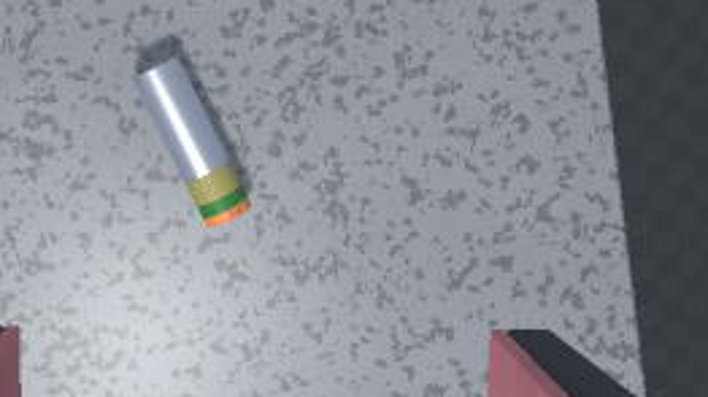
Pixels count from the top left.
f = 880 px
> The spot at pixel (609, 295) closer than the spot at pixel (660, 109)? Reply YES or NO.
YES.
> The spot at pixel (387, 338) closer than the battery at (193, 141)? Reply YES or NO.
NO.
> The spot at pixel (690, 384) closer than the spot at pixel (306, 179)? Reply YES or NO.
NO.
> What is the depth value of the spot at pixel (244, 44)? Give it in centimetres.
36.5 cm.
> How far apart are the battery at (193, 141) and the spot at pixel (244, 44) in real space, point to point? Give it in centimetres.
4.9 cm.
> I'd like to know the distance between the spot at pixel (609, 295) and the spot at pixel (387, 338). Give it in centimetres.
9.7 cm.
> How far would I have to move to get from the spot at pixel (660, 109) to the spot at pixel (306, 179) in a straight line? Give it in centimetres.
83.7 cm.
